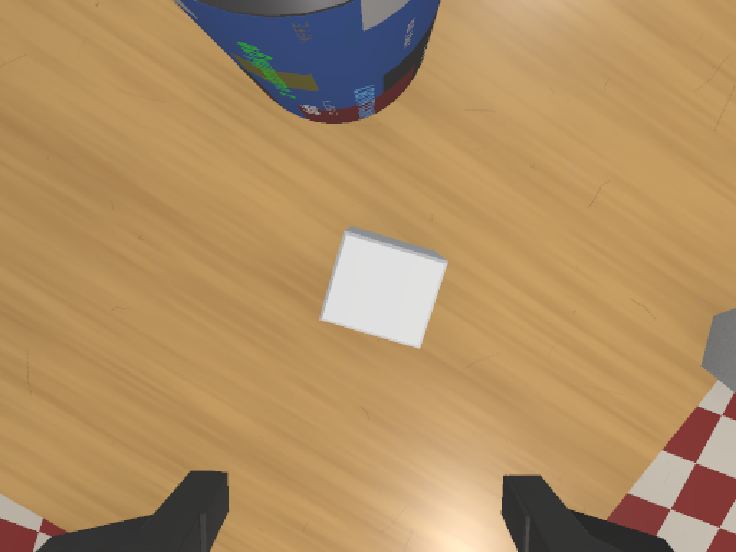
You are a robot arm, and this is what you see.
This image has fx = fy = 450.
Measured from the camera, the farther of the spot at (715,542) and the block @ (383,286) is the spot at (715,542).
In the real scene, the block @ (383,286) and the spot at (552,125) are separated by 9.8 cm, point to point.
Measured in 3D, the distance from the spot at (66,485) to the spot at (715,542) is 30.0 cm.
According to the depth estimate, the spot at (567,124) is 18.1 cm from the camera.
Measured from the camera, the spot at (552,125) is 18.1 cm away.
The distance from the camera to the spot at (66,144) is 18.7 cm.
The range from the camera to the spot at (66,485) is 21.0 cm.
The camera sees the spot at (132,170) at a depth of 18.8 cm.
